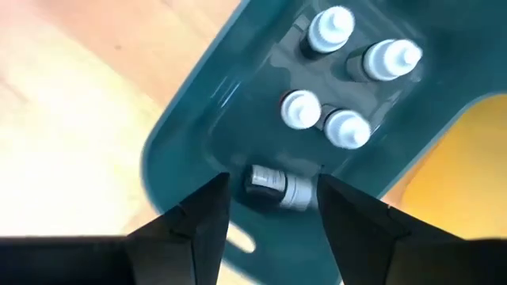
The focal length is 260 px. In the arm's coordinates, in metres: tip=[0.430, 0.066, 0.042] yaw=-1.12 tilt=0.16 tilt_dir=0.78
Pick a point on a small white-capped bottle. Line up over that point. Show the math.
Small white-capped bottle: pixel (279, 190)
Going straight down, the gripper lands at: (273, 154)
Error right in the image ≈ 0.004 m
Error up in the image ≈ -0.017 m
Image right, in the arm's axes = (cos(yaw), sin(yaw)) = (cos(-1.12), sin(-1.12)) = (0.436, -0.900)
Image up, in the arm's axes = (-sin(yaw), cos(yaw)) = (0.900, 0.436)
Move = error right · image right + error up · image up = 0.004 · (0.436, -0.900) + (-0.017) · (0.900, 0.436) = (-0.014, -0.011) m
New position = tip + move = (0.430, 0.066) + (-0.014, -0.011) = (0.416, 0.055) m
Length of the move = √((-0.014)² + (-0.011)²) = 0.018 m
Lined up before moving (within 0.02 m)? 0.018 < 0.02, so yes
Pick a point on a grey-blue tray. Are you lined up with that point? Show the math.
Grey-blue tray: pixel (198, 134)
Going straight down, the gripper lands at: (273, 154)
Error right in the image ≈ -0.044 m
Error up in the image ≈ 0.013 m
Image right, in the arm's axes = (cos(yaw), sin(yaw)) = (cos(-1.12), sin(-1.12)) = (0.436, -0.900)
Image up, in the arm's axes = (-sin(yaw), cos(yaw)) = (0.900, 0.436)
Move = error right · image right + error up · image up = -0.044 · (0.436, -0.900) + 0.013 · (0.900, 0.436) = (-0.007, 0.045) m
New position = tip + move = (0.430, 0.066) + (-0.007, 0.045) = (0.423, 0.111) m
Length of the move = √((-0.007)² + 0.045²) = 0.046 m
Lined up (within 0.02 m)? 0.046 ≥ 0.02, so no
